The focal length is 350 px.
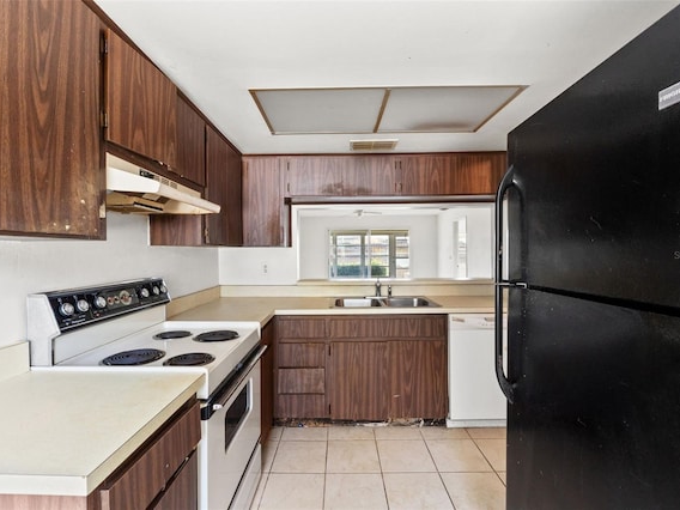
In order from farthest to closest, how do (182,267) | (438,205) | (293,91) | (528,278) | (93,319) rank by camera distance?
1. (438,205)
2. (182,267)
3. (293,91)
4. (93,319)
5. (528,278)

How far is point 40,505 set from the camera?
0.67 meters

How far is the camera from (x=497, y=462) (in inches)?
87.3

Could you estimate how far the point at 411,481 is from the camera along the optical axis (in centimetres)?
202

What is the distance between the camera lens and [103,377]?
1.15m

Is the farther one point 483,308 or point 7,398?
point 483,308

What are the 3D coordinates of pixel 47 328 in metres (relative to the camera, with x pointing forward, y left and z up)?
(1.22, 1.02, -0.26)

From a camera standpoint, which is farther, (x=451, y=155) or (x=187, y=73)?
(x=451, y=155)

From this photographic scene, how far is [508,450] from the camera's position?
1.35m

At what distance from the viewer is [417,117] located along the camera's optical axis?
209 centimetres

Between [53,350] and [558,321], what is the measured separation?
1.66m

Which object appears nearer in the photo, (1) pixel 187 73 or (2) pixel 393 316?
(1) pixel 187 73

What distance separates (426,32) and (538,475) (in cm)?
154

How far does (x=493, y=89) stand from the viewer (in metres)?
1.74

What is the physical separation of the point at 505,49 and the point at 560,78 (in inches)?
17.0

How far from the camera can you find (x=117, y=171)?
3.79ft

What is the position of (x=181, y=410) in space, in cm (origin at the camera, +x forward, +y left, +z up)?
(108, 49, -48)

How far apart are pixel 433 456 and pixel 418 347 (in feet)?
2.28

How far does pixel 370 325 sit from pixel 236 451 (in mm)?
1313

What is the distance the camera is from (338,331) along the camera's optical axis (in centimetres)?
260

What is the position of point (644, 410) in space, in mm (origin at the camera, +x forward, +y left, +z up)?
(753, -637, -324)

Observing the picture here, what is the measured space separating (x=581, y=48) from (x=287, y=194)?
1997 mm

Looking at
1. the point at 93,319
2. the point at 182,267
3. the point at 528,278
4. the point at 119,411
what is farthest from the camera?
the point at 182,267
